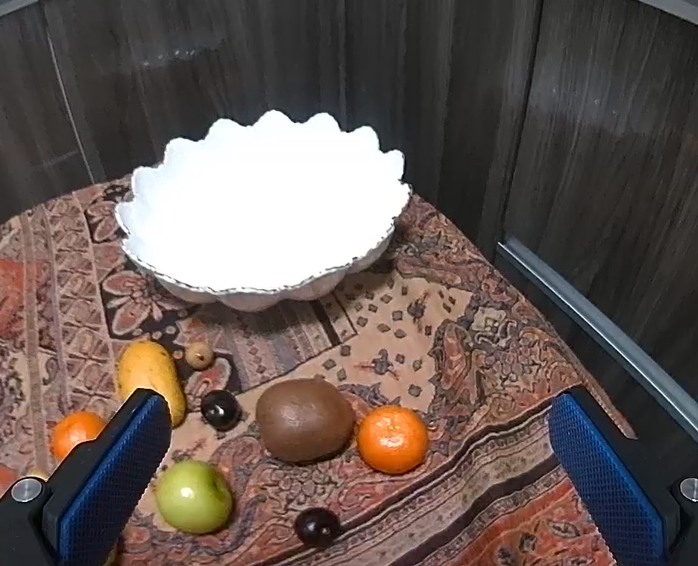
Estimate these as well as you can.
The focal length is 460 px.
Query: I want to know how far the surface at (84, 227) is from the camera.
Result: 489 millimeters.
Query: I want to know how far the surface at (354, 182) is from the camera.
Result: 487 millimeters.
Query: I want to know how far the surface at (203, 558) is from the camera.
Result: 243 millimeters.
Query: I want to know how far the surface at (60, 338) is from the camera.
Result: 376 millimeters.
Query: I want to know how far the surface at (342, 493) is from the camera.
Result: 286 millimeters.
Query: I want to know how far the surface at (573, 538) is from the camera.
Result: 240 millimeters.
